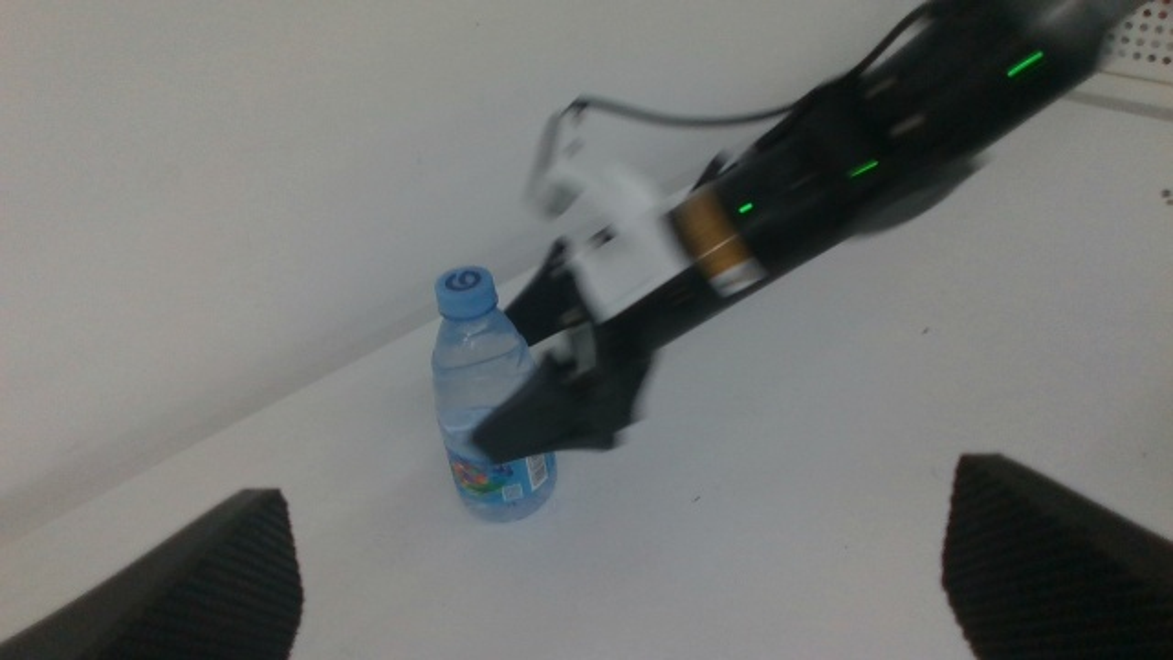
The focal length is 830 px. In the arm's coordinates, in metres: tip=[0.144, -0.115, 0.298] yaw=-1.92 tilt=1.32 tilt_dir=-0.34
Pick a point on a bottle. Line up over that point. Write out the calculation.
Bottle: pixel (481, 374)
Where the gripper would land: below the image
Offset right in the image ≈ -0.075 m
Offset up in the image ≈ 0.273 m
Image right, in the arm's axes = (cos(yaw), sin(yaw)) = (cos(-1.92), sin(-1.92)) = (-0.342, -0.940)
Image up, in the arm's axes = (-sin(yaw), cos(yaw)) = (0.940, -0.342)
Move = offset right × image right + offset up × image up = -0.075 × (-0.342, -0.940) + 0.273 × (0.940, -0.342) = (0.282, -0.023) m
New position = tip + move = (0.144, -0.115) + (0.282, -0.023) = (0.426, -0.138) m
Distance to move = √(0.282² + (-0.023)²) = 0.283 m
Already lined up (within 0.02 m)? 0.283 ≥ 0.02, so no
